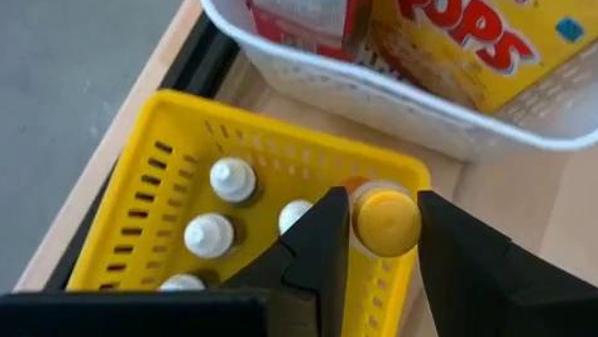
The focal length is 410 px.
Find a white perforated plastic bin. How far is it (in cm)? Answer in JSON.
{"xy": [561, 117], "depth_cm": 15.6}
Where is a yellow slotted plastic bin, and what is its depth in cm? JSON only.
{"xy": [194, 131], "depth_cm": 17.9}
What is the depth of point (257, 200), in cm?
20.0
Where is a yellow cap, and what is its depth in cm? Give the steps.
Pixel: (387, 221)
Opposite edges: (386, 189), (386, 256)
Size in pixels = 256 - 189 = 67 px
True size ~ 1.5 cm
Distance = focal length * true size / size in pixels = 410 * 1.5 / 67 = 9.2 cm
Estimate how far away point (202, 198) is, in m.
0.20
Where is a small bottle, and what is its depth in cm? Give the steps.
Pixel: (210, 231)
Opposite edges: (185, 244), (233, 228)
Size in pixels = sqrt((233 - 185)**2 + (244 - 228)**2) = 51 px
True size ~ 1.9 cm
Distance = focal length * true size / size in pixels = 410 * 1.9 / 51 = 15.3 cm
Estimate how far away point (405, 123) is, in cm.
17.0
